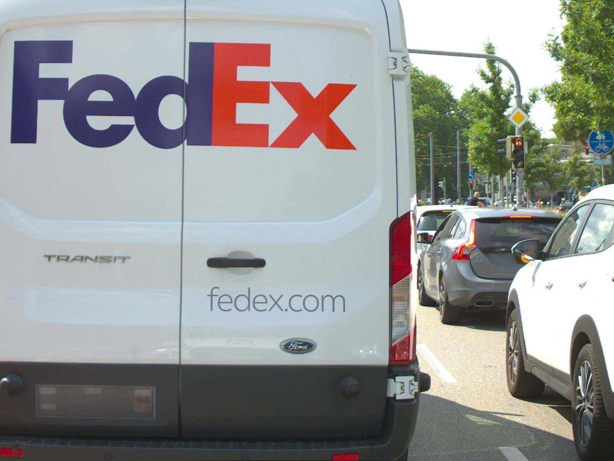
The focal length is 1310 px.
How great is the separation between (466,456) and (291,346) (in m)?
3.10

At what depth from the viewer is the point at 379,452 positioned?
5318 mm

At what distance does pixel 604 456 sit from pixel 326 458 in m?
2.74

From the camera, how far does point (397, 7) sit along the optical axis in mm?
5447

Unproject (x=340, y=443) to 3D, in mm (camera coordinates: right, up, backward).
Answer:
(135, -849, -5299)

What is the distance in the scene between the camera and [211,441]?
5279 millimetres

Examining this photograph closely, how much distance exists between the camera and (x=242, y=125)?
5309 millimetres

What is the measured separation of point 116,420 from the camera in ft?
17.6

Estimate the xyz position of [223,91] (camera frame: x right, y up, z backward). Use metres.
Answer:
(-0.34, 0.56, -5.32)

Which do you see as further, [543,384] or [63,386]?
[543,384]

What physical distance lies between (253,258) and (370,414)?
78cm

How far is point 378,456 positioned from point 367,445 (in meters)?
0.10

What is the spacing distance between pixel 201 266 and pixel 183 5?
1068 mm

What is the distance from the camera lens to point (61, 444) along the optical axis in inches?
206

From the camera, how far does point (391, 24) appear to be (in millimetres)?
5395

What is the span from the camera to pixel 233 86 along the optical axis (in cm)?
535

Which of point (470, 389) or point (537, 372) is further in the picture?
point (470, 389)

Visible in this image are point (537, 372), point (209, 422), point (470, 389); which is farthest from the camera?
point (470, 389)

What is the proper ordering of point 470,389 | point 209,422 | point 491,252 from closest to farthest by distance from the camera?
point 209,422
point 470,389
point 491,252

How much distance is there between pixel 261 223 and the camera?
5317 mm

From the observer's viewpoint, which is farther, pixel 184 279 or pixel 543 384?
pixel 543 384

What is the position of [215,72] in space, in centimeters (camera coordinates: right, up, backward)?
(-37, 64, -535)

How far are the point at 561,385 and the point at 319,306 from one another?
4.20 m
